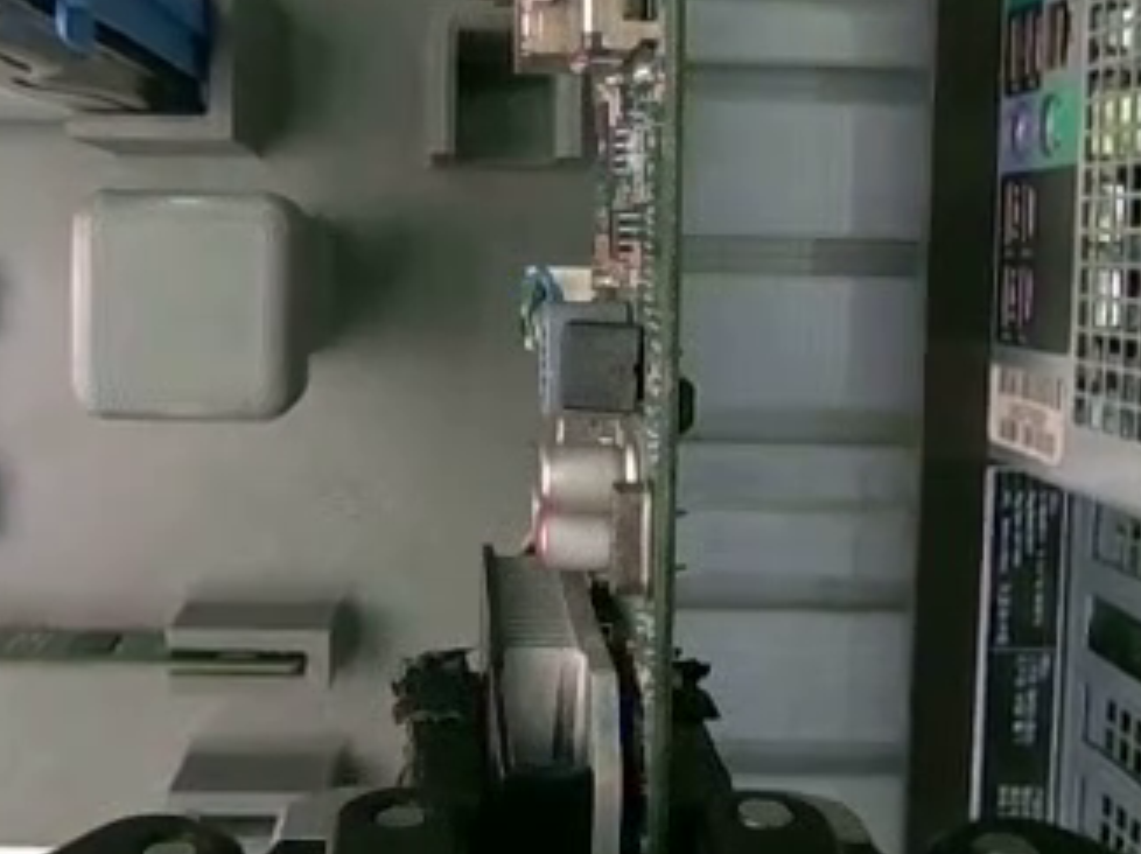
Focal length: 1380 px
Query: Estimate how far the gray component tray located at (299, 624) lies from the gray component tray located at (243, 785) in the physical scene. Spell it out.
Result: Thirty-eight millimetres
